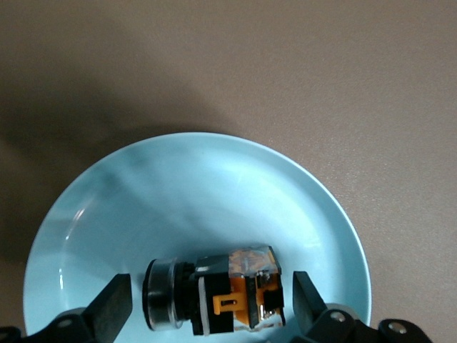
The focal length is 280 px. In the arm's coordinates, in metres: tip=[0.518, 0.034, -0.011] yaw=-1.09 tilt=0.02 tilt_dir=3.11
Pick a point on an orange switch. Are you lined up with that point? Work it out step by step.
Orange switch: at (228, 293)
Spot straight below the gripper: (213, 279)
Offset right in the image ≈ 0.010 m
Offset up in the image ≈ 0.011 m (measured parallel to the ground, though from here the point appears below the landing spot)
Image right, in the arm's axes = (cos(yaw), sin(yaw)) = (cos(-1.09), sin(-1.09)) = (0.462, -0.887)
Image up, in the arm's axes = (-sin(yaw), cos(yaw)) = (0.887, 0.462)
Move = offset right × image right + offset up × image up = 0.010 × (0.462, -0.887) + 0.011 × (0.887, 0.462) = (0.014, -0.004) m
Target = tip + move = (0.518, 0.034) + (0.014, -0.004) = (0.532, 0.030) m
Distance to move = √(0.014² + (-0.004)²) = 0.015 m
Lined up (within 0.02 m)? 0.015 < 0.02, so yes
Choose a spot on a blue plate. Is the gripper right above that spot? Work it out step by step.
Blue plate: at (201, 193)
Spot straight below the gripper: (213, 279)
Offset right in the image ≈ -0.005 m
Offset up in the image ≈ 0.053 m
Image right, in the arm's axes = (cos(yaw), sin(yaw)) = (cos(-1.09), sin(-1.09)) = (0.462, -0.887)
Image up, in the arm's axes = (-sin(yaw), cos(yaw)) = (0.887, 0.462)
Move = offset right × image right + offset up × image up = -0.005 × (0.462, -0.887) + 0.053 × (0.887, 0.462) = (0.045, 0.029) m
Target = tip + move = (0.518, 0.034) + (0.045, 0.029) = (0.563, 0.063) m
Distance to move = √(0.045² + 0.029²) = 0.054 m
Lined up (within 0.02 m)? 0.054 ≥ 0.02, so no
